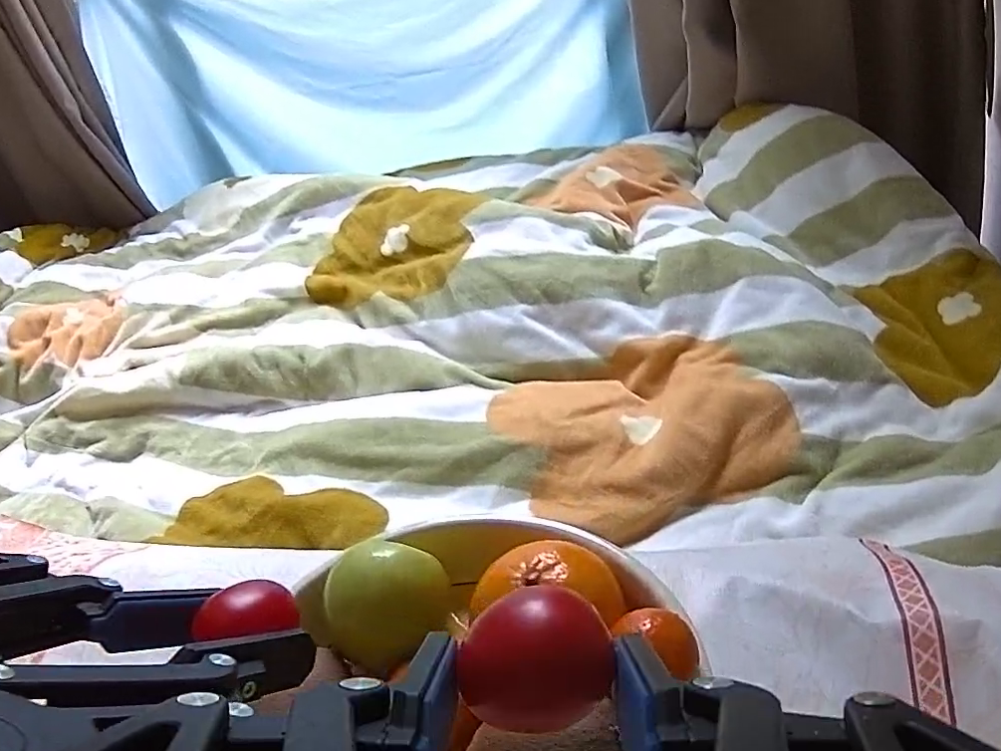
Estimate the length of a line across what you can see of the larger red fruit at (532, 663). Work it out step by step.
True span ≈ 3.0 cm
Opposite edges: (468, 705), (600, 619)
Span in the image = sqrt((600 - 468)^2 + (705 - 619)^2) = 158 px
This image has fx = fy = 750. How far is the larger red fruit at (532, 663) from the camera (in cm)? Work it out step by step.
Distance = focal length * true span / span in the image = 750 * 3.0 / 158 = 14.2 cm
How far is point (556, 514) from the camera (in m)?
0.601
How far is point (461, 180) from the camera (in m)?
1.123
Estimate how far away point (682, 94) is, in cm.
107.9
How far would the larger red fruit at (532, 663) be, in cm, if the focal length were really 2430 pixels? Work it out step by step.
Distance = focal length * true span / span in the image = 2430 * 3.0 / 158 = 46.1 cm
